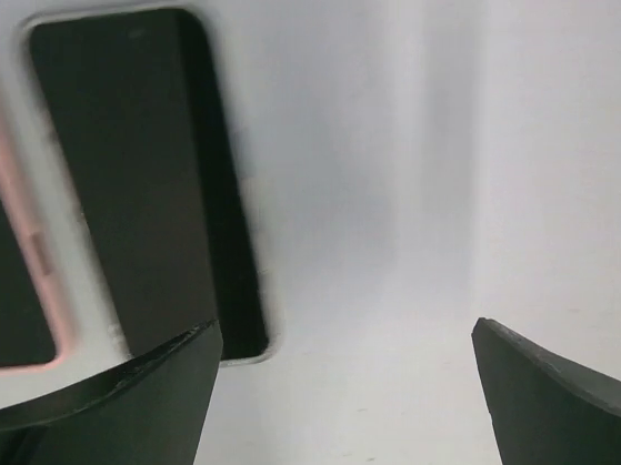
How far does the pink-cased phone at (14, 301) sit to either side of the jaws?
Left: 14.2 centimetres.
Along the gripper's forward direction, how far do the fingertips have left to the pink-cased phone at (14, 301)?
About 2.6 centimetres.
